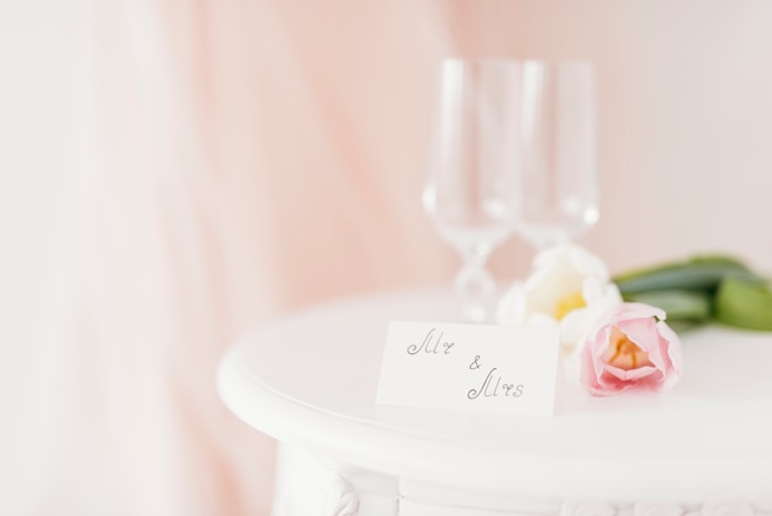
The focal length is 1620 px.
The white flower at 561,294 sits 86.4 cm from the camera.
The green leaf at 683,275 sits 99.0 cm from the camera.
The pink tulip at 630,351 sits 80.2 cm from the camera.
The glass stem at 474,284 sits 100.4 cm from the camera.
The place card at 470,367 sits 79.6 cm from the camera.
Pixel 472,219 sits 99.0 cm from the camera.
